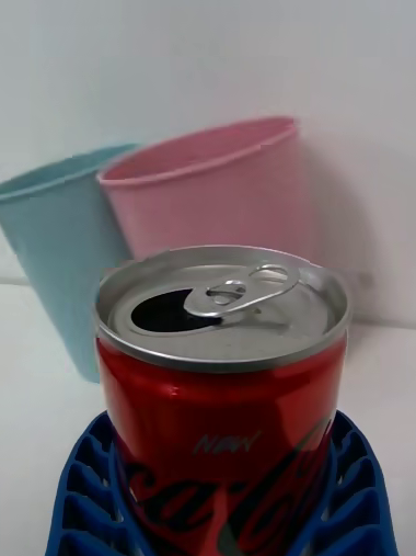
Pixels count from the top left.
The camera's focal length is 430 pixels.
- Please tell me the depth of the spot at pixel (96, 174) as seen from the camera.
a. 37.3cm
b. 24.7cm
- a.
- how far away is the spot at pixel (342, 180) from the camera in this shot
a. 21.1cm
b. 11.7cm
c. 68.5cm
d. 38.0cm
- d.
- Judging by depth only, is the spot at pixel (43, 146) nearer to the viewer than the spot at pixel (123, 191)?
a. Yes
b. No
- b.
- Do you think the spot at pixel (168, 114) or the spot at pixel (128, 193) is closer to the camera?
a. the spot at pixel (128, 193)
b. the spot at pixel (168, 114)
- a.
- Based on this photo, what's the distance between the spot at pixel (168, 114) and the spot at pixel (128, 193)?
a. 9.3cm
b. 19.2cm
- b.
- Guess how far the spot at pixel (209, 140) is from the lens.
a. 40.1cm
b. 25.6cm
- a.
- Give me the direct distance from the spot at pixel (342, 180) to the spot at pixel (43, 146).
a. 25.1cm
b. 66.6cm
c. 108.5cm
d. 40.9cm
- d.
